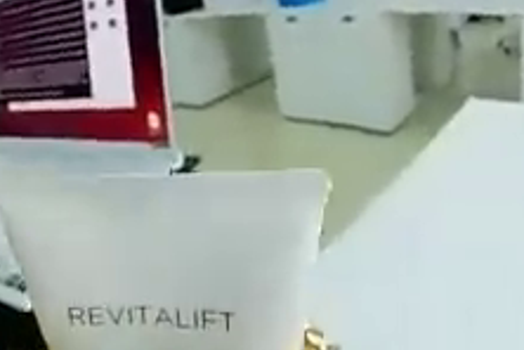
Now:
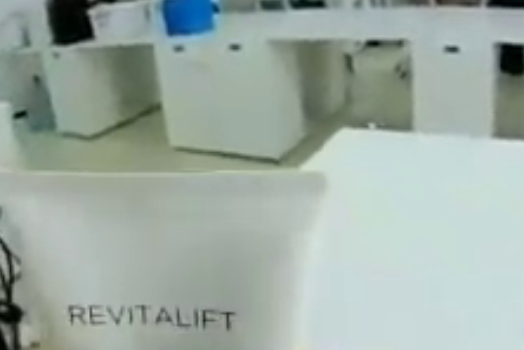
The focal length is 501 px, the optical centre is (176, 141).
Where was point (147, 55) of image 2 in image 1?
[259, 25]
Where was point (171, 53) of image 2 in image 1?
[283, 23]
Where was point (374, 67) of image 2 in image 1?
[478, 42]
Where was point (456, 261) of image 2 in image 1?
out of view
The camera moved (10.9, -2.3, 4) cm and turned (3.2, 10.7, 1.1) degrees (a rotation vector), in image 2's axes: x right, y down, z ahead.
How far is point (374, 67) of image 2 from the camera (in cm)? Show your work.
Match in image 1: (478, 42)
Lens distortion: too large to triangulate
Estimated depth ~ 458.1 cm
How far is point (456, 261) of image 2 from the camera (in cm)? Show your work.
Match in image 1: out of view, so can't triangulate
Estimated depth ~ 56.5 cm
